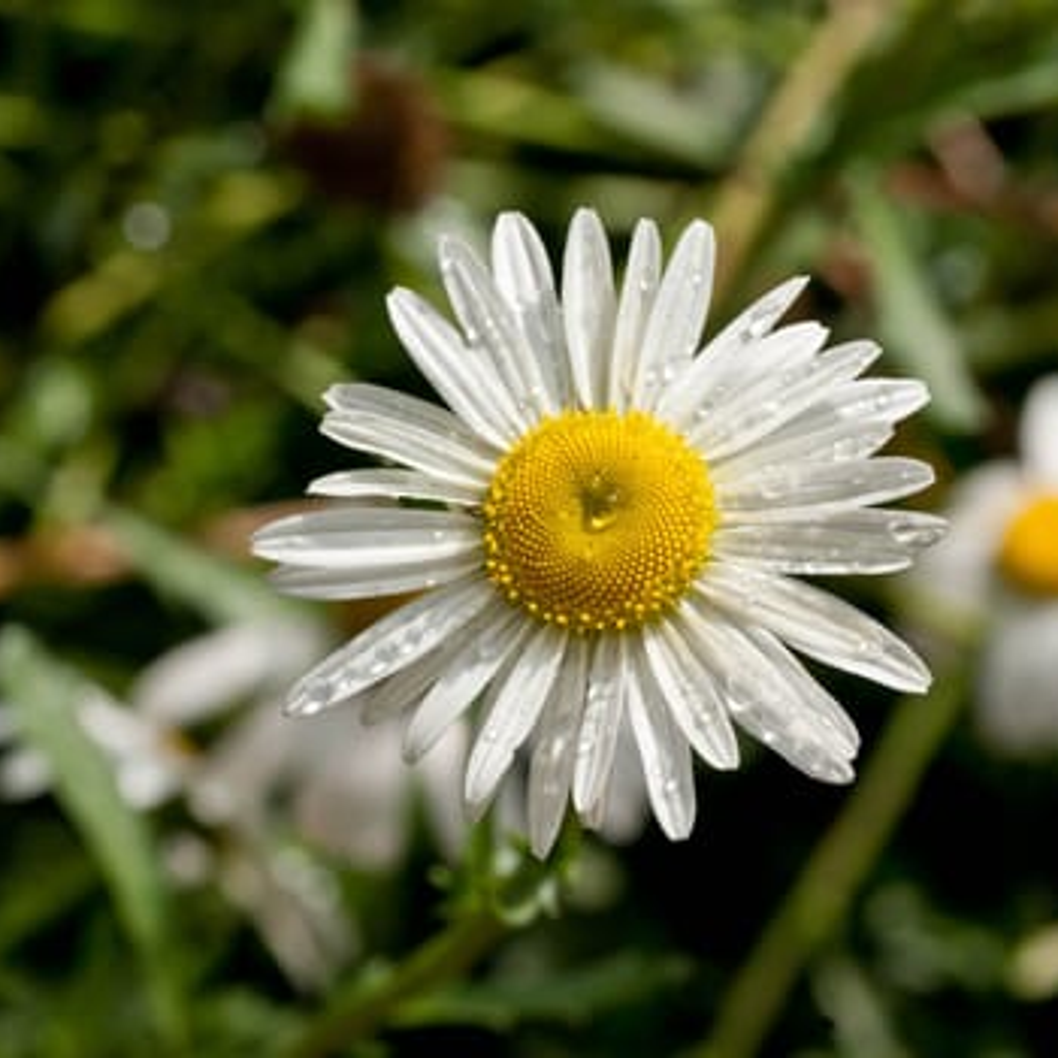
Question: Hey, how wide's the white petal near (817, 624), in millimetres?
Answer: 4 mm

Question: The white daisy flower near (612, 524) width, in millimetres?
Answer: 48 mm

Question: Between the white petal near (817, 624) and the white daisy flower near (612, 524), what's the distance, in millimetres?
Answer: 16 mm

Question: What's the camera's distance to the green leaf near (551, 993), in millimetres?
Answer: 278 mm

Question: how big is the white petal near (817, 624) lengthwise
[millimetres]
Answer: 17 mm

